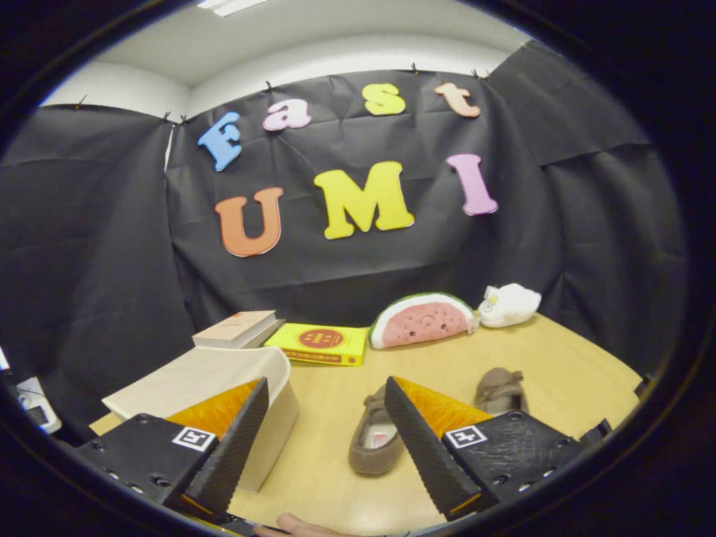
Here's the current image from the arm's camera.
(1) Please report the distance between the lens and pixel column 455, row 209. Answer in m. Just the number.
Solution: 0.884
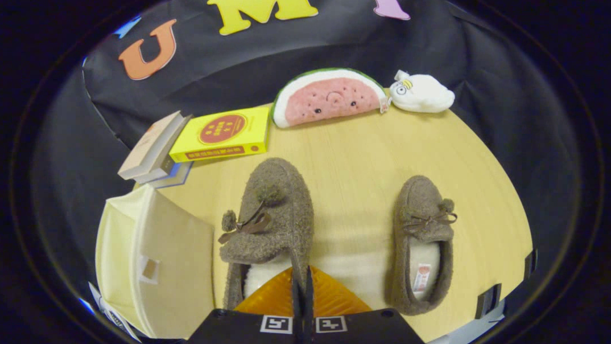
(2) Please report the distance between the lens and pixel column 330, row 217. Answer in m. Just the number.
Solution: 0.291
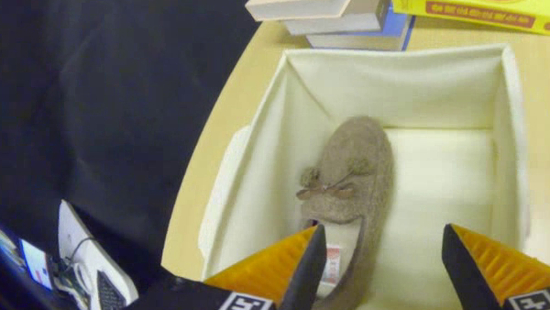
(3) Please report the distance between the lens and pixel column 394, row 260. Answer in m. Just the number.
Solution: 0.272
